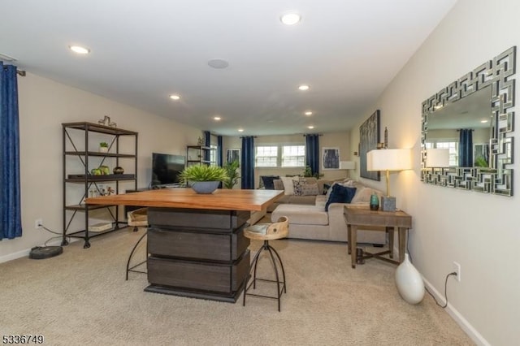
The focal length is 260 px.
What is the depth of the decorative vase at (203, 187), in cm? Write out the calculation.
Edges: (190, 185), (219, 184)
True size ≈ 28.3 cm
Size in pixels = √((219 − 190)² + (185 − 184)²) = 29 px
Distance from the camera = focal length × true size ÷ size in pixels = 260 × 28.3 ÷ 29 = 253.7 cm
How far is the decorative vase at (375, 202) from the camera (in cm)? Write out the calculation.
Edges: (375, 193), (374, 210)
True size ≈ 20.0 cm
Size in pixels = √((375 − 374)² + (210 − 193)²) = 17 px
Distance from the camera = focal length × true size ÷ size in pixels = 260 × 20.0 ÷ 17 = 305.9 cm
